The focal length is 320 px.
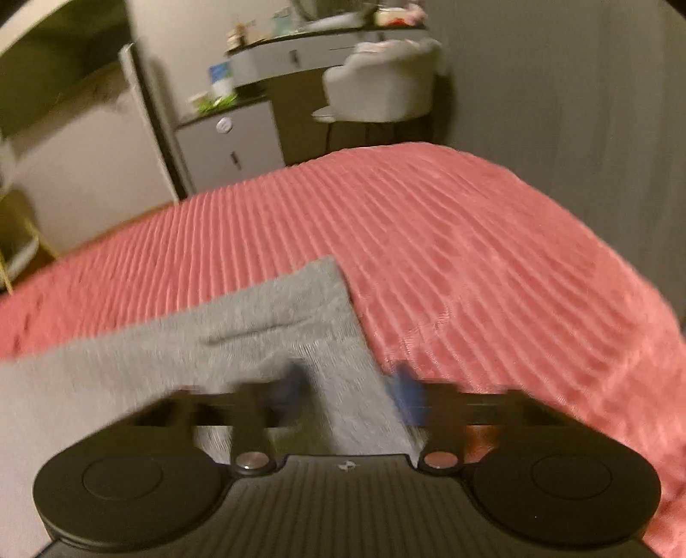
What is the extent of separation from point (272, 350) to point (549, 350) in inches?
6.89

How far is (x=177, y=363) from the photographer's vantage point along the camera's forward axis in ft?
0.652

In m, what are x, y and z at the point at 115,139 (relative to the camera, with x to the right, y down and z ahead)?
(-1.277, -0.842, 1.249)

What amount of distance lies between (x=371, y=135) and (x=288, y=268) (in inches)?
52.01

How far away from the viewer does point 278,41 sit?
0.930 meters

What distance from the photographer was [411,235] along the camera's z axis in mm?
269

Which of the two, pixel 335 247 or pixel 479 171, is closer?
pixel 335 247

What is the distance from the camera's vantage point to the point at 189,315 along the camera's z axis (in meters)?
0.234

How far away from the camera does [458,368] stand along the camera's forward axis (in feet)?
0.579

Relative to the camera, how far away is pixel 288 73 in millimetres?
1033

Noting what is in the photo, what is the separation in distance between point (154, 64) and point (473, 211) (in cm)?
166.1

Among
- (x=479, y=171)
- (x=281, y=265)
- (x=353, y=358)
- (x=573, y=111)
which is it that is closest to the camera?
(x=353, y=358)

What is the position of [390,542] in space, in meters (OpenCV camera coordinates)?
(0.007, 0.039, 0.039)

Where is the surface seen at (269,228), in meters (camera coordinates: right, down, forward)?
(-0.080, -0.066, 0.312)

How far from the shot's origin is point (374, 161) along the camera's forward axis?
0.389 m

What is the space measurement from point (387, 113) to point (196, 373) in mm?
1122

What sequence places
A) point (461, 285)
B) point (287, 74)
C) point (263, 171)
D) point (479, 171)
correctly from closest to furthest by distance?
point (461, 285)
point (479, 171)
point (287, 74)
point (263, 171)

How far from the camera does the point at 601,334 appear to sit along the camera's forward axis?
161 mm

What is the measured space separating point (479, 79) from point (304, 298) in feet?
3.852

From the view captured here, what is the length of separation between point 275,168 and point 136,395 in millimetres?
1260

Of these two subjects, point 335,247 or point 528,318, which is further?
point 335,247

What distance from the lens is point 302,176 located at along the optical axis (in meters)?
0.396

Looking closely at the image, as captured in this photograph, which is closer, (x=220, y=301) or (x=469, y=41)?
(x=220, y=301)
